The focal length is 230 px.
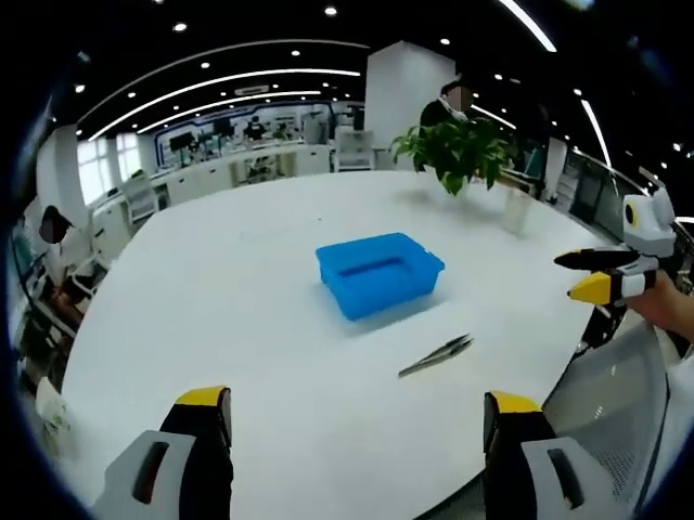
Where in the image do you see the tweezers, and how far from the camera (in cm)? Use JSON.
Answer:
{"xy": [434, 353], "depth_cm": 26.9}

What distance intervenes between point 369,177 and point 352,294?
881mm

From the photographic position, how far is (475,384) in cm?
23.3

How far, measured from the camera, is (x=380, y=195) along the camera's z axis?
29.90 inches

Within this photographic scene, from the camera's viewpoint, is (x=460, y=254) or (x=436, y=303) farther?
(x=460, y=254)

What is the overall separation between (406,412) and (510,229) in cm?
66.5

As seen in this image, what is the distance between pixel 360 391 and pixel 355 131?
9.464 ft

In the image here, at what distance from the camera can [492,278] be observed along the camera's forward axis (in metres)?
0.404

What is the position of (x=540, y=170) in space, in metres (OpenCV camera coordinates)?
(1.408, -0.866, 1.214)

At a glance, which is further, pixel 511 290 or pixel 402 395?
pixel 511 290

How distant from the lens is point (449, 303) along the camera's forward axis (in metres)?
0.344

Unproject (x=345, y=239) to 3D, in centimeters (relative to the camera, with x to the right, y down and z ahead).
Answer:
(-3.2, -8.9, 48.8)

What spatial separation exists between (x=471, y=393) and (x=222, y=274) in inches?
17.37

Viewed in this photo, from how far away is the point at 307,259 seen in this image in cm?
42.3

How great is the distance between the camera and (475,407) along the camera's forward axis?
0.208m

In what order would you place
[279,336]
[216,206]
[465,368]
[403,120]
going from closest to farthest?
[465,368], [279,336], [216,206], [403,120]

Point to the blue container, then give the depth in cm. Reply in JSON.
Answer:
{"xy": [380, 274], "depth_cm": 39.1}

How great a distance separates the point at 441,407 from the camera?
8.34 inches

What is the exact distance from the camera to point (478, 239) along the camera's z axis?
53.9 cm
